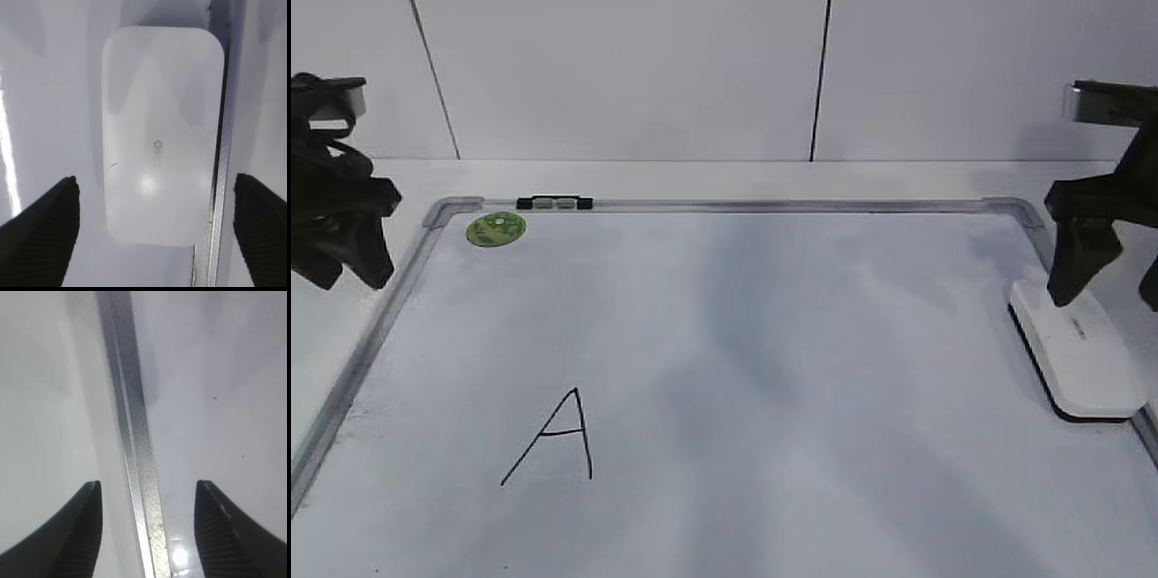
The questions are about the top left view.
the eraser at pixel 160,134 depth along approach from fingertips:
4.8 cm
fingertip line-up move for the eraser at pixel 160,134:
right by 0.4 cm, up by 0.5 cm
